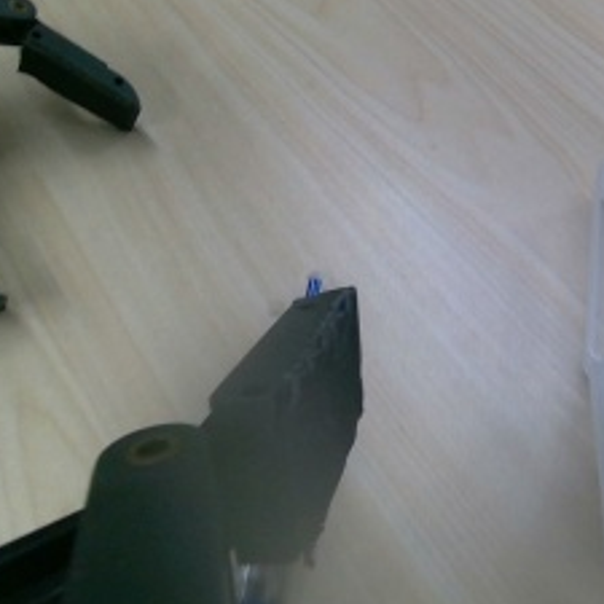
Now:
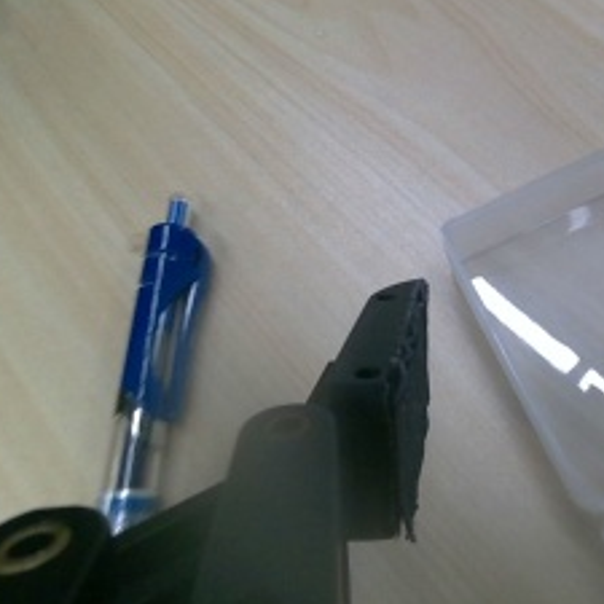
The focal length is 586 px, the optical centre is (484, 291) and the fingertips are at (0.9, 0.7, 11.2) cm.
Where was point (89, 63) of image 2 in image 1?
[241, 151]
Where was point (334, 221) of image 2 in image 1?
[438, 307]
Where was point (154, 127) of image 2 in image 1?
[292, 211]
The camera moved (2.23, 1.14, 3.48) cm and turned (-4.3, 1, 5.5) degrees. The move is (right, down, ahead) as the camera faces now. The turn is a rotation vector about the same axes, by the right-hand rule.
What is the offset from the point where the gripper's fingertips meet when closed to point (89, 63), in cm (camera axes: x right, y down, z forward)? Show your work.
In image 1: (241, 151)
Lens distortion: small
Without the rotation = (241, 151) rotated by (4.3, -1, -5.5) degrees = (209, 128)
Disparity in x = 209 - 89 = 120 px
Pixels from centre = 209 - 484 = -275 px
Depth = (focal length × move right - pixels from centre × move ahead) / disparity = (586 × 2.23 - (-275) × 3.48) / 120 = (1306.78 - (-957)) / 120 = 2263.78 / 120 = 18.9 cm
Right of the camera ≈ -12.9 cm
Down from the camera ≈ -7.5 cm
Offset = (right, down, depth) - fingertips = (-12.9, -7.5, 18.9) - (0.9, 0.7, 11.2) = (-13.8, -8.2, 7.7) cm
Would the fingertips close on that exact spot? no
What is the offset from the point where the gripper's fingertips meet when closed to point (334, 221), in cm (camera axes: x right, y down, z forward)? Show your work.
In image 1: (438, 307)
Lens distortion: small
Without the rotation = (438, 307) rotated by (4.3, -1, -5.5) degrees = (427, 268)
Disparity in x = 427 - 334 = 93 px
Pixels from centre = 427 - 484 = -57 px
Depth = (focal length × move right - pixels from centre × move ahead) / disparity = (586 × 2.23 - (-57) × 3.48) / 93 = (1306.78 - (-198.36)) / 93 = 1505.14 / 93 = 16.2 cm
Right of the camera = (x - centre x) × depth / focal length = (334 - 484) × 16.2 / 586 = -4.1 cm
Down from the camera = (y - centre y) × depth / focal length = (221 - 291) × 16.2 / 586 = -1.9 cm
Offset = (right, down, depth) - fingertips = (-4.1, -1.9, 16.2) - (0.9, 0.7, 11.2) = (-5.0, -2.6, 5.0) cm
Would the fingertips close on that exact spot? no
